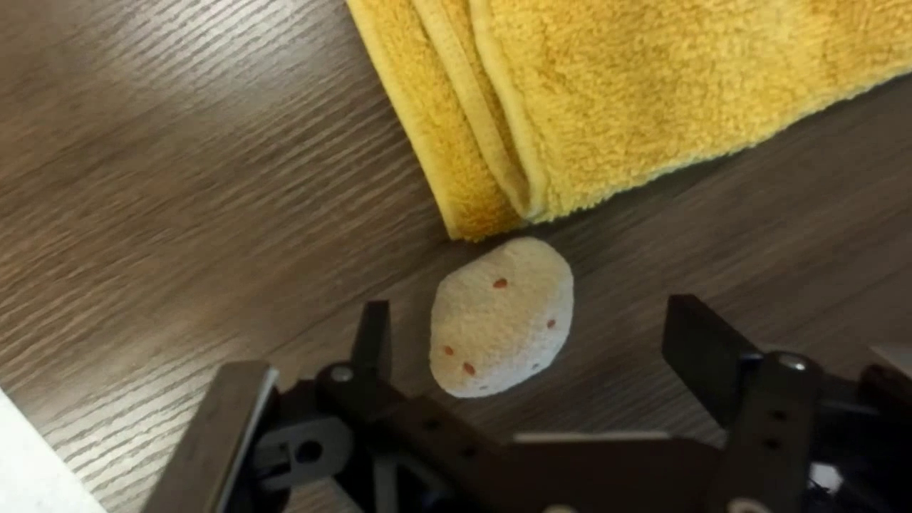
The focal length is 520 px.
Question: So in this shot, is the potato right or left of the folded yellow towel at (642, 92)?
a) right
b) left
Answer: b

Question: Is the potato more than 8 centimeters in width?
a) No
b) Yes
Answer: a

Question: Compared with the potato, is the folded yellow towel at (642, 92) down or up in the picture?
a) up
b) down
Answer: a

